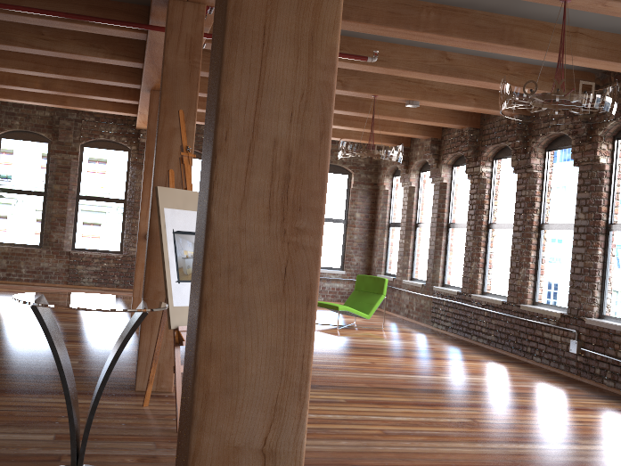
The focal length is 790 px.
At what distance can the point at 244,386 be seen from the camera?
6.32 ft

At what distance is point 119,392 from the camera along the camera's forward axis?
6.10m

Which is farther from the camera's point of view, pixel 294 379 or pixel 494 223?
pixel 494 223

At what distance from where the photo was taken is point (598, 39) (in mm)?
7066

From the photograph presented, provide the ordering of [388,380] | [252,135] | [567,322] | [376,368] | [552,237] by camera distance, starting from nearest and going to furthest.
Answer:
1. [252,135]
2. [388,380]
3. [376,368]
4. [567,322]
5. [552,237]

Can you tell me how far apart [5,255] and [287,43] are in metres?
13.9

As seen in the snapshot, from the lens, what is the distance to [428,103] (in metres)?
9.95

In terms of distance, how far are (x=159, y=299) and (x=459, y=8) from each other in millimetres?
3518

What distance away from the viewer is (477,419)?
617 centimetres

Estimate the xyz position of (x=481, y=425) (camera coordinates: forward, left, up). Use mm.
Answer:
(5959, -1297, -1458)

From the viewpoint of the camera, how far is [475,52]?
27.0 feet

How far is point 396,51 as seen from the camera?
26.8 feet

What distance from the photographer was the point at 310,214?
1957mm

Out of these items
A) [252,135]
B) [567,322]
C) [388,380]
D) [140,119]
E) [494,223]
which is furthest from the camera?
[140,119]

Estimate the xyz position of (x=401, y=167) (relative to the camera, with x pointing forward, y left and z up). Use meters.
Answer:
(14.55, -1.68, 1.22)

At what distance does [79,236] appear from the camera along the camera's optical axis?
1511 cm

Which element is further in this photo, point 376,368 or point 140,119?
point 140,119

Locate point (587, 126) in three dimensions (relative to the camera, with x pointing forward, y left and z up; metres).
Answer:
(8.70, -3.08, 1.19)

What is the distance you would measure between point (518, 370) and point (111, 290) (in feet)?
27.9

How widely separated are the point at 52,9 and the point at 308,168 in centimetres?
625

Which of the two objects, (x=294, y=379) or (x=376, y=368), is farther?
(x=376, y=368)

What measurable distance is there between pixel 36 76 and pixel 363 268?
297 inches

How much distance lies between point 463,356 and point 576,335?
4.98 feet
